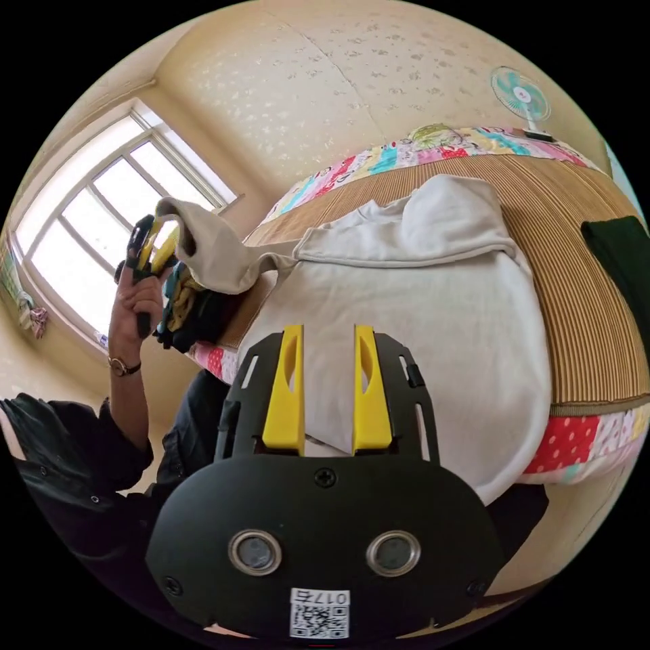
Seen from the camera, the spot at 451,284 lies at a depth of 238 mm.
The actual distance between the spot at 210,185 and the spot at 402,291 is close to 2443 mm.
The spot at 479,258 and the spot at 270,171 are 2227 mm apart.
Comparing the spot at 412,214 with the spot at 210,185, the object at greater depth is the spot at 210,185.
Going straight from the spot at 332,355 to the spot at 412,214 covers 304 mm.
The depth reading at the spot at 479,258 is 227 mm.
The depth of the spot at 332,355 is 295 mm.
